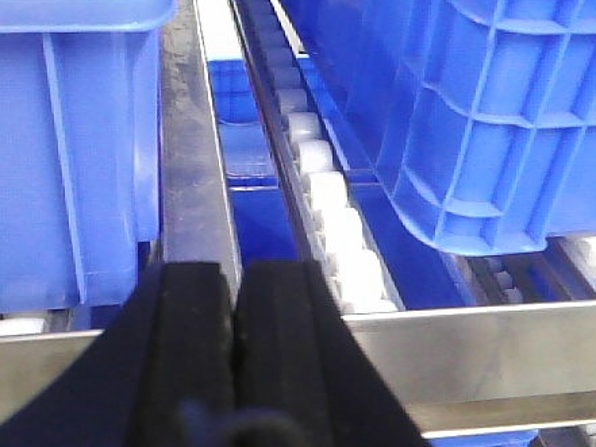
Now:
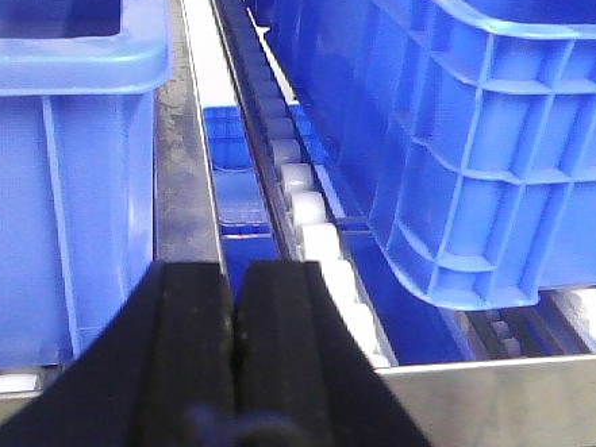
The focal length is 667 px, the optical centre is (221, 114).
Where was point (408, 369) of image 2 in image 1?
[414, 314]
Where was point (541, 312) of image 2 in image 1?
[548, 258]
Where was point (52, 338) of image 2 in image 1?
[58, 283]
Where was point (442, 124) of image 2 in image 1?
[454, 68]
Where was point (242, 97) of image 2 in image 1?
[248, 47]
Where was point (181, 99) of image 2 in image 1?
[186, 47]
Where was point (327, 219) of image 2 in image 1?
[335, 167]
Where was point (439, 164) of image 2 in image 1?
[449, 108]
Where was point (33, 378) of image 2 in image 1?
[40, 322]
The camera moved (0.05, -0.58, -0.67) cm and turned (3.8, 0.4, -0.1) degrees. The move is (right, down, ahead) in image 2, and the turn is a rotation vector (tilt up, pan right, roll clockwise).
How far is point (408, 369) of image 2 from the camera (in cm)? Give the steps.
In image 1: (414, 314)
Lens distortion: small
Corrected for the turn = (414, 314) rotated by (-3.8, -0.4, 0.1) degrees = (413, 363)
Disparity in y = 363 − 369 = -6 px, too small to triangulate
Estimated depth ≈ 30.5 cm
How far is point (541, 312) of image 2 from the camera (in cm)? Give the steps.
In image 1: (548, 258)
Lens distortion: small
Corrected for the turn = (548, 258) rotated by (-3.8, -0.4, 0.1) degrees = (547, 305)
Disparity in y = 305 − 312 = -7 px, too small to triangulate
Estimated depth ≈ 38.1 cm
